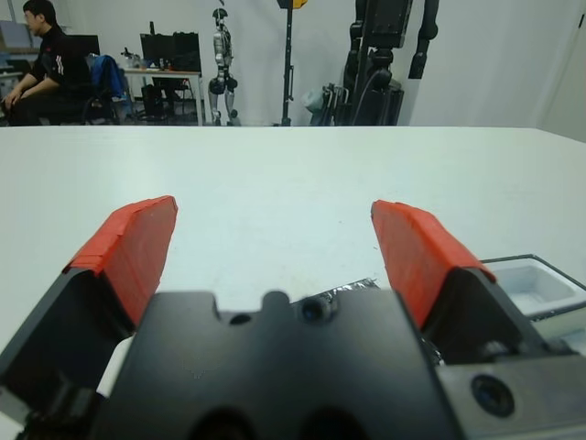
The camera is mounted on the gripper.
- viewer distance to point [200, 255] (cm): 20
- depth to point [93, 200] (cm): 28
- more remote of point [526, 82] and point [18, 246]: point [526, 82]
